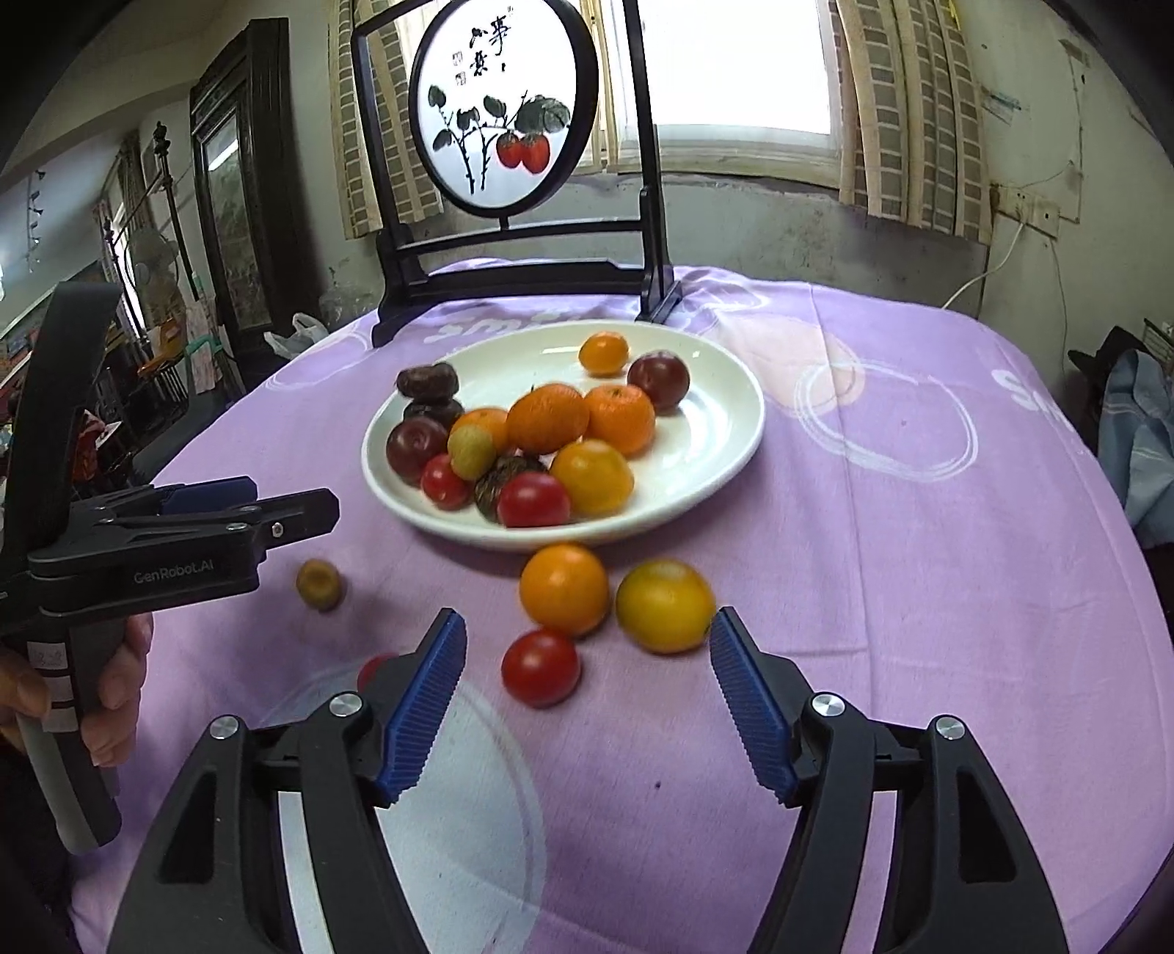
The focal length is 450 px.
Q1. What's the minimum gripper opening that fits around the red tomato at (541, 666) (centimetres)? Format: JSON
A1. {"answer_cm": 3.1}

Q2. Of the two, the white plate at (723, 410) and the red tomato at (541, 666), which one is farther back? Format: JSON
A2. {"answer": "white plate"}

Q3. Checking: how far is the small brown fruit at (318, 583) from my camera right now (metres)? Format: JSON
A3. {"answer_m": 0.202}

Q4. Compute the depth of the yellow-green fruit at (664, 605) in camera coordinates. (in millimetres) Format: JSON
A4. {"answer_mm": 165}

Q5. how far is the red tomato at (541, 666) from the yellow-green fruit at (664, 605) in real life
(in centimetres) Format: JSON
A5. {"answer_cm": 5.1}

